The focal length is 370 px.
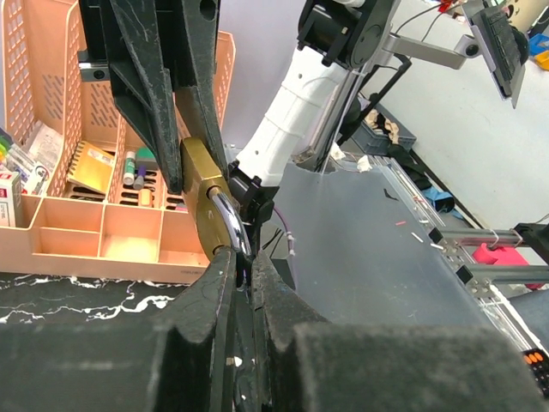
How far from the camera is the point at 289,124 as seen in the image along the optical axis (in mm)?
512

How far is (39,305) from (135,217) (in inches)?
6.58

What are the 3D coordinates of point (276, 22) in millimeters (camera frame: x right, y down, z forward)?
(3, -348, 707)

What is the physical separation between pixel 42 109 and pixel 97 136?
0.10 metres

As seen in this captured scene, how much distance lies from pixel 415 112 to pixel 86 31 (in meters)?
2.98

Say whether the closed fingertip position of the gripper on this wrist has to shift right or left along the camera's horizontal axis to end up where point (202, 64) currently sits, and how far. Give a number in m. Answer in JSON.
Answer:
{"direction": "left", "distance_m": 0.021}

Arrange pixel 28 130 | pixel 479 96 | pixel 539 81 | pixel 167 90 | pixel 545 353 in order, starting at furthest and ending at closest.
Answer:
pixel 479 96 → pixel 539 81 → pixel 545 353 → pixel 28 130 → pixel 167 90

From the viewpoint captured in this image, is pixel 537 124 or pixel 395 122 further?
pixel 395 122

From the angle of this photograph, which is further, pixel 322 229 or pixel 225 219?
pixel 322 229

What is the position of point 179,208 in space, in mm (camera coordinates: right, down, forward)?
(-169, 4, 652)

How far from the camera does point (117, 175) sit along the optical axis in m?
0.65

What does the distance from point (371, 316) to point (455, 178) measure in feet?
7.45

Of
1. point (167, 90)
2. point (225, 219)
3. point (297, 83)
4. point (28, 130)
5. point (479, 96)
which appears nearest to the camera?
point (225, 219)

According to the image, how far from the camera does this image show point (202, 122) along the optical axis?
176mm

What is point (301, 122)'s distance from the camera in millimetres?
514

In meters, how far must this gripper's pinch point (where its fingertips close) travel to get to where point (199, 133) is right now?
0.07

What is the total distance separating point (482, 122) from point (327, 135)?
1981mm

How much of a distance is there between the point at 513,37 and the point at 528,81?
5.963 feet

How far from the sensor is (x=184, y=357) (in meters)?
0.04

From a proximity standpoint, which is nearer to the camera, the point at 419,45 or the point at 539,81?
the point at 419,45

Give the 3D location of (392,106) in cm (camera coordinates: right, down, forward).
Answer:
(94.6, -80.5, 306.3)

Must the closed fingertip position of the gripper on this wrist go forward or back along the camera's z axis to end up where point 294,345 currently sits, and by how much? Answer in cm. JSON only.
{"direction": "back", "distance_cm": 11.3}

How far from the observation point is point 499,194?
234.2 cm

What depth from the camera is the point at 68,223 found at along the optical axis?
498 mm

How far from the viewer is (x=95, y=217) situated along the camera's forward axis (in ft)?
1.65

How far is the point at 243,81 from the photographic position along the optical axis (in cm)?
76.9

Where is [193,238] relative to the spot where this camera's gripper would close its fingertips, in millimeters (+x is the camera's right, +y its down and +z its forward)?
(-114, 31, 425)
